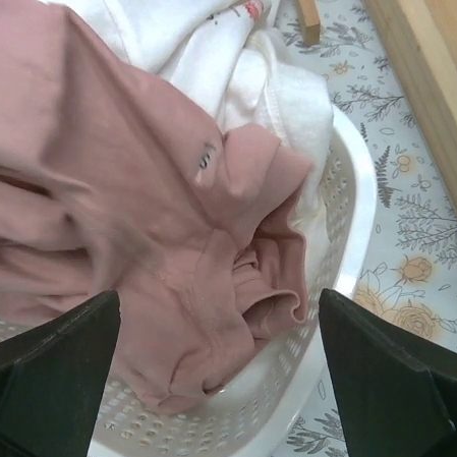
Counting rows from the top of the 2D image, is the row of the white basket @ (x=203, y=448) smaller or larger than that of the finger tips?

larger

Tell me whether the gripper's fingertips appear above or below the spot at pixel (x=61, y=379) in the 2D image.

above

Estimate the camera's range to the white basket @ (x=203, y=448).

22.8 cm

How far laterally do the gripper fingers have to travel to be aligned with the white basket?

left 1.0 cm

